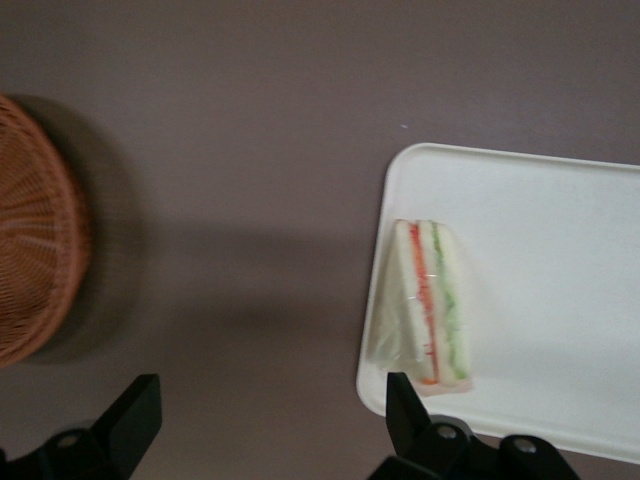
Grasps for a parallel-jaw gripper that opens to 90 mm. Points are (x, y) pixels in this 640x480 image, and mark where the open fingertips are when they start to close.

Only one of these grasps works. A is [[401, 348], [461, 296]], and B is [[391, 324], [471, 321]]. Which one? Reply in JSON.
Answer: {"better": "B", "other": "slips"}

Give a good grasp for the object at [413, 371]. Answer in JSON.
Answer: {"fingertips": [[389, 309], [468, 303]]}

